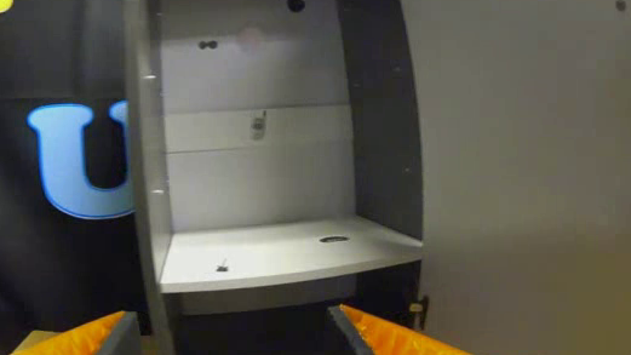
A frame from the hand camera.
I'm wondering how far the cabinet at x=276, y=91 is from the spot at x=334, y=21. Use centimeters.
21.7 cm
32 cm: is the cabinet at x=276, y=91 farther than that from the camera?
yep
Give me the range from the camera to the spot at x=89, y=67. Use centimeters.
82.9 cm
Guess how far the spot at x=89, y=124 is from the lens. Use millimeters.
845 mm
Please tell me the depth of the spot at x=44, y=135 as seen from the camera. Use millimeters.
795 mm
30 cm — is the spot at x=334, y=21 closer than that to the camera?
nope
